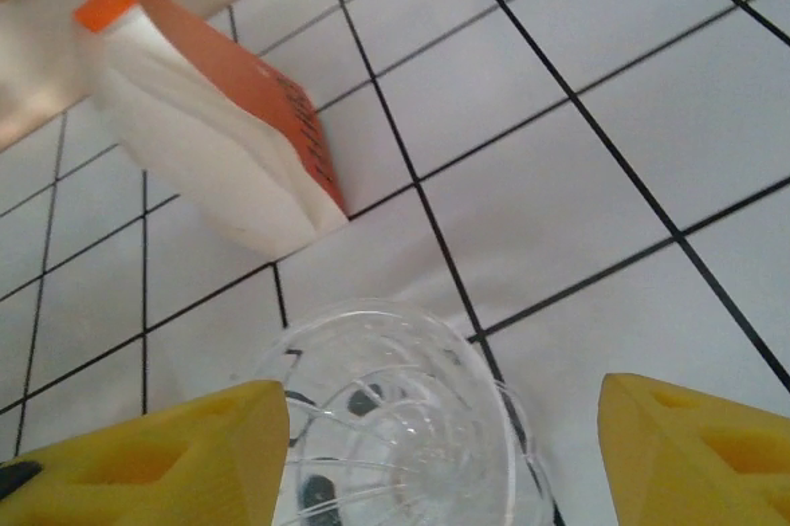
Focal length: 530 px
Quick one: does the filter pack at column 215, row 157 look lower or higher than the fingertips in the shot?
Higher
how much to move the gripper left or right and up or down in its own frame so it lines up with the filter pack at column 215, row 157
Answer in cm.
Left: 11.1cm / down: 2.3cm
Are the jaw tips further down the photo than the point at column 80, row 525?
No
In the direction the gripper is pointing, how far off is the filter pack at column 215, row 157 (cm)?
18.2cm
